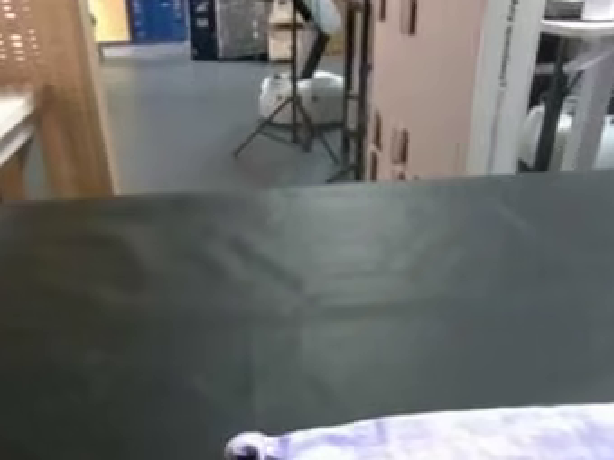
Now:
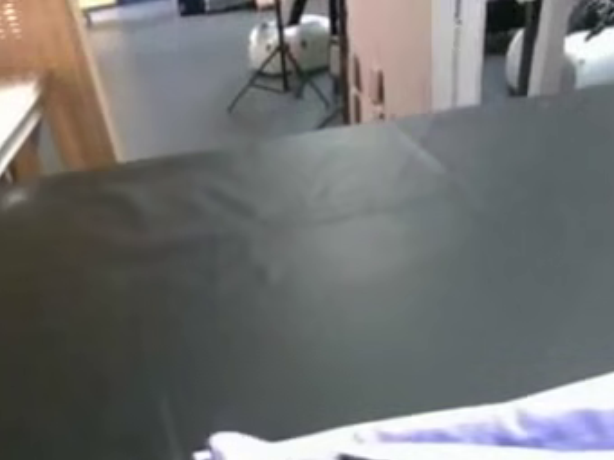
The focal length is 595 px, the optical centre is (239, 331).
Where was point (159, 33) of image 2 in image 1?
[170, 73]
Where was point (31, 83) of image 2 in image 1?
[25, 96]
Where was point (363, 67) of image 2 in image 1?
[385, 125]
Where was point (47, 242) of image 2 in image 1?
[3, 295]
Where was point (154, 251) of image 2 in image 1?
[155, 328]
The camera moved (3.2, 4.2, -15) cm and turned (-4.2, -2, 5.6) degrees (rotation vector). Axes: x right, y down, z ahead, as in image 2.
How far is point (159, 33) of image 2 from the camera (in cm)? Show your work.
Same point in image 1: (170, 73)
Lens distortion: small
With the camera's turn undone = (170, 73) rotated by (4.2, 2, -5.6) degrees = (161, 28)
Shift in y = 28 - 33 = -5 px, too small to triangulate
Estimated depth ≈ 525.8 cm
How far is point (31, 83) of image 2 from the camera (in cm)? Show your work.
Same point in image 1: (25, 96)
Lens distortion: small
With the camera's turn undone = (25, 96) rotated by (4.2, 2, -5.6) degrees = (18, 69)
Shift in y = 69 - 83 = -14 px
Pixels from centre = 69 - 331 = -262 px
Depth = (focal length × move down - pixels from centre × move ahead) / shift = (595 × 4.2 - (-262) × (-15)) / (-14) = (2499 - 3930) / (-14) = -1431 / (-14) = 102.2 cm
